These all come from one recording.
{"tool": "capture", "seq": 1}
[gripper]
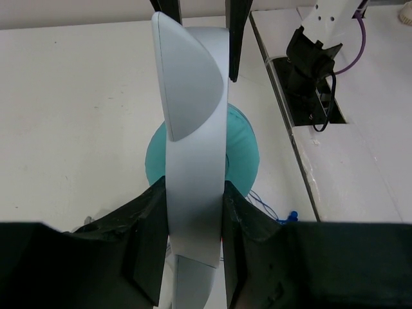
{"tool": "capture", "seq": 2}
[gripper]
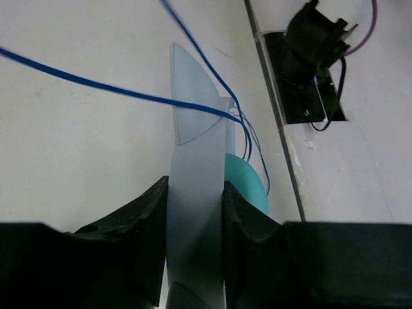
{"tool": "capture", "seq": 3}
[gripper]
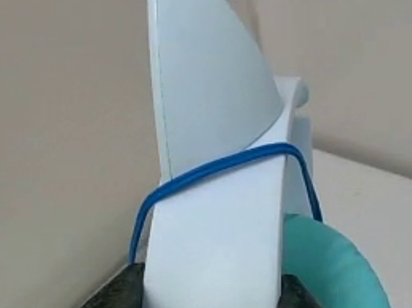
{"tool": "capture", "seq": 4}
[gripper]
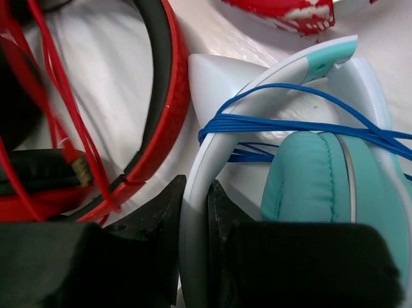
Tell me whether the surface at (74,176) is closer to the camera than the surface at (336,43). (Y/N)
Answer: N
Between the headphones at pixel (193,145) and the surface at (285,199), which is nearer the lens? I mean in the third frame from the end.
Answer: the headphones at pixel (193,145)
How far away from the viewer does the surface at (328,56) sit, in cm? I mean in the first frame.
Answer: 45.0 cm
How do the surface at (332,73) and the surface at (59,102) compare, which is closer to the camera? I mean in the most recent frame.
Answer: the surface at (332,73)
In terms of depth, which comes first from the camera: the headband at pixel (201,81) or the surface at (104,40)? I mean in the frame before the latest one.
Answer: the headband at pixel (201,81)
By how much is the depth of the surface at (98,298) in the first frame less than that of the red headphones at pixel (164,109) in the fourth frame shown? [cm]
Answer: 7.2 cm
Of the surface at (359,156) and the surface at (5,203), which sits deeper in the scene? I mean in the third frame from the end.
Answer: the surface at (359,156)
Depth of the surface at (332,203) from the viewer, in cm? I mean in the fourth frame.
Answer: 9.4 cm
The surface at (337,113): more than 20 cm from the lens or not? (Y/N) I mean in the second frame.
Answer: Y
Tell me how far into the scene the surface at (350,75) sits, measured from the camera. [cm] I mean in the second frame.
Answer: 49.5 cm
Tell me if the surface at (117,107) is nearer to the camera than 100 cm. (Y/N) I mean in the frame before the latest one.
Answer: Y
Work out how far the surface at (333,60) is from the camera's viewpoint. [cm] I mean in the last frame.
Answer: 11.5 cm
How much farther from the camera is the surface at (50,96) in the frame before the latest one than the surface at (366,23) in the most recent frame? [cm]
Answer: 57.4 cm
